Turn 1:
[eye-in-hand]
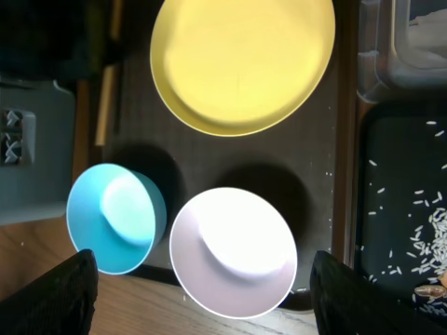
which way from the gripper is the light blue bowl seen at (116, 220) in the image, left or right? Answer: left
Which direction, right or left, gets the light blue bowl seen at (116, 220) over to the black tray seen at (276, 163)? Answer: right
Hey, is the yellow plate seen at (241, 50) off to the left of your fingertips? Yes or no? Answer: no
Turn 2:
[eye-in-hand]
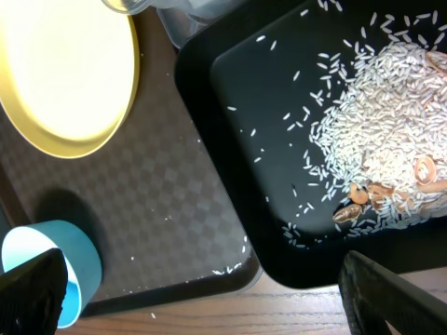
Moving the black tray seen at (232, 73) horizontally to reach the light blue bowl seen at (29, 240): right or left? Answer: left
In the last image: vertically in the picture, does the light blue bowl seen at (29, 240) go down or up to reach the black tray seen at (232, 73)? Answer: up
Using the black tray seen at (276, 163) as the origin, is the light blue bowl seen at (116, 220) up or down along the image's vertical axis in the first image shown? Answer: down
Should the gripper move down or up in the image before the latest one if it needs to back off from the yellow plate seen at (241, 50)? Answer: down
